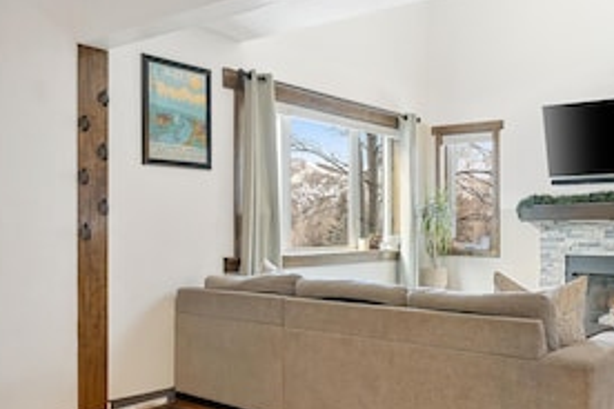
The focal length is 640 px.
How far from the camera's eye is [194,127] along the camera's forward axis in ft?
15.7

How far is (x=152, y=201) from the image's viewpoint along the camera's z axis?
454 centimetres

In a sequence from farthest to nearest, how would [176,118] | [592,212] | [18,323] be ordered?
[592,212], [176,118], [18,323]

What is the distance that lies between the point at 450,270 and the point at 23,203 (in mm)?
4446

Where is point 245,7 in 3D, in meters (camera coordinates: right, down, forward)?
(-0.29, -1.00, 3.46)

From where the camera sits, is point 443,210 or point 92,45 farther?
point 443,210

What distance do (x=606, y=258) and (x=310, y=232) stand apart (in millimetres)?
2760

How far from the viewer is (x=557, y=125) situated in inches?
237

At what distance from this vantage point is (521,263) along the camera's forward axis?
6.34 metres

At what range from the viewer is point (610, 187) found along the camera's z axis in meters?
5.81

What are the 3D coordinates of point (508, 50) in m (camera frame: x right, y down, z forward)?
(2.13, -1.60, 6.64)

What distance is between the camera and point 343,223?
20.7 ft

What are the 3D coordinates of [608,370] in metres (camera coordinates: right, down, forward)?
(1.32, 0.72, 2.61)

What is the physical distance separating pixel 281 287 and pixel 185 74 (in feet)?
5.89

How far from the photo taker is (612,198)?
17.9ft

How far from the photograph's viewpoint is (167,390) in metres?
4.50

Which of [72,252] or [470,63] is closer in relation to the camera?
[72,252]

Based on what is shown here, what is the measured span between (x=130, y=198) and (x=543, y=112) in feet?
13.0

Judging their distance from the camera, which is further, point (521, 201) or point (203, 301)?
point (521, 201)

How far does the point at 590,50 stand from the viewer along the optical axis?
19.7 feet

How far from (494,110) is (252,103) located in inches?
116

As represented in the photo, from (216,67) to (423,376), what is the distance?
293 cm

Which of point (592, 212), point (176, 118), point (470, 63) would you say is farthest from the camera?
point (470, 63)
